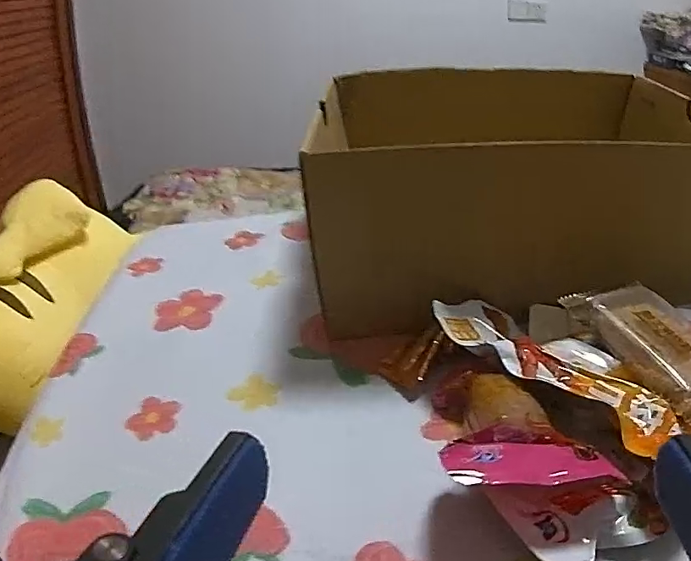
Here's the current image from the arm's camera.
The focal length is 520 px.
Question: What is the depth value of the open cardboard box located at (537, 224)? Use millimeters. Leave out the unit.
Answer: 278

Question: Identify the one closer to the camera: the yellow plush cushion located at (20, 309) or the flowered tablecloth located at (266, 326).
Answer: flowered tablecloth

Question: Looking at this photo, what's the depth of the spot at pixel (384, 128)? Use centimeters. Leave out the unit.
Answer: 48.1

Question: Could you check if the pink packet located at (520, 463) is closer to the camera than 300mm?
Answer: yep

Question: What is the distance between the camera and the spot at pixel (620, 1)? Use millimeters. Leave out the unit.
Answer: 1818

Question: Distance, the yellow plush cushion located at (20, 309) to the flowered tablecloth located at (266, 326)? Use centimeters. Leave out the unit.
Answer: 38.5

